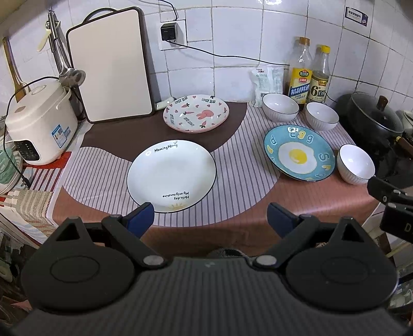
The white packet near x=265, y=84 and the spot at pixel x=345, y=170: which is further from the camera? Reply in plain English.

The white packet near x=265, y=84, it's more distant.

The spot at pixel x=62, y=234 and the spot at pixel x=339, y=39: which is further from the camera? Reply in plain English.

The spot at pixel x=339, y=39, it's more distant.

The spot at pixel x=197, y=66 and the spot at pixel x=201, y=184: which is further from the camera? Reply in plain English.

The spot at pixel x=197, y=66, it's more distant.

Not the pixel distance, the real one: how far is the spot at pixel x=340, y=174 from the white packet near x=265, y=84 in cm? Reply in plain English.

roughly 36.5 cm

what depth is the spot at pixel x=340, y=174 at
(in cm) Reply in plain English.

I'd estimate 42.7 cm.

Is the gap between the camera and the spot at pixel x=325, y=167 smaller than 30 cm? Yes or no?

No

